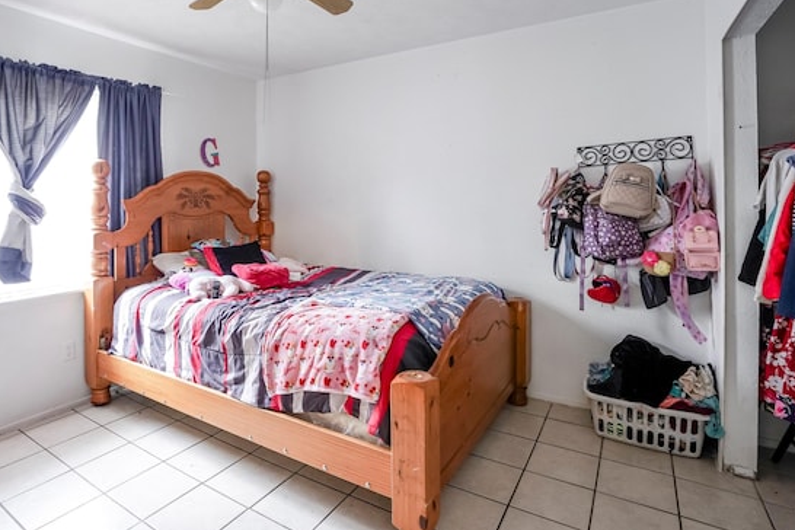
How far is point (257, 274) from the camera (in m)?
2.87
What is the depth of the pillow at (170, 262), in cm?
313.3
